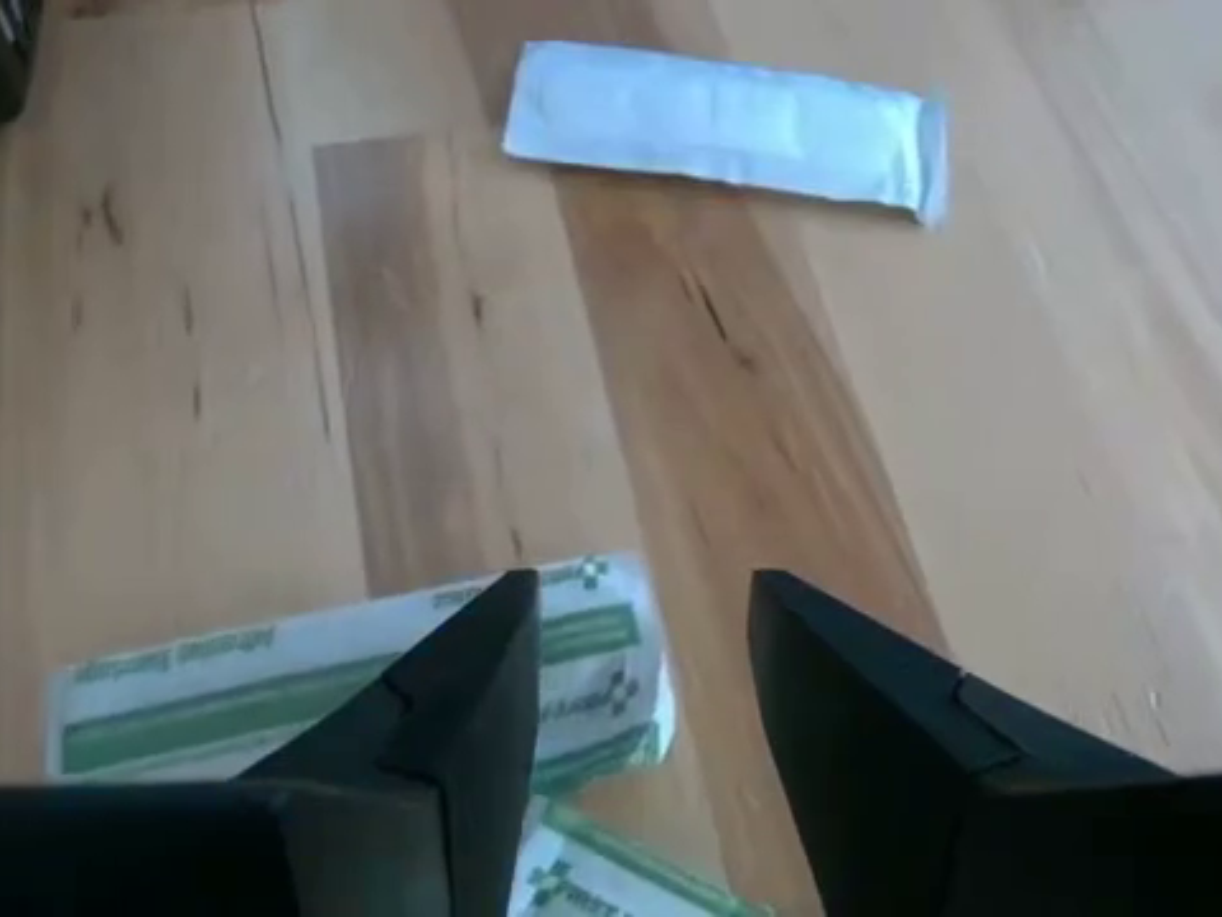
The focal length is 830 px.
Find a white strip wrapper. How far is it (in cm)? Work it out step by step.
Position in the image: (726, 126)
Edge pixels: (509, 91), (949, 162)
Span in the image = √((949 − 509)² + (162 − 91)²) = 446 px
Actual span ≈ 9.1 cm
Depth = focal length × actual span / span in the image = 830 × 9.1 / 446 = 16.9 cm
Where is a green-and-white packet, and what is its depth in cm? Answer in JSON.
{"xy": [271, 701], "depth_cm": 12.0}
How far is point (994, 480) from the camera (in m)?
0.142
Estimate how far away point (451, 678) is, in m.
0.073
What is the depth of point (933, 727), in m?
0.064
